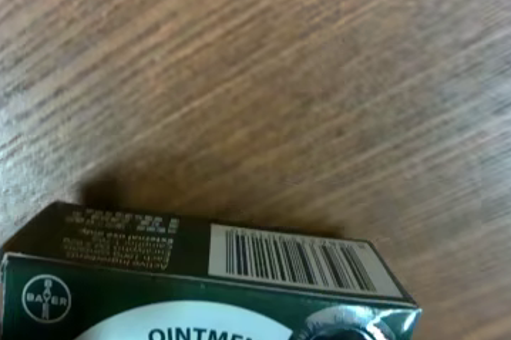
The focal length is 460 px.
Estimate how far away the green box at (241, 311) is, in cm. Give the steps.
Physical span ~ 6.3 cm
Edges: (3, 311), (419, 311)
Span in the image = 419 - 3 = 416 px
Distance = focal length * physical span / span in the image = 460 * 6.3 / 416 = 7.0 cm
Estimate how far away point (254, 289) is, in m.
0.068
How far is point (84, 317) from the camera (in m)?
0.069
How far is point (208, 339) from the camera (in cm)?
6.9
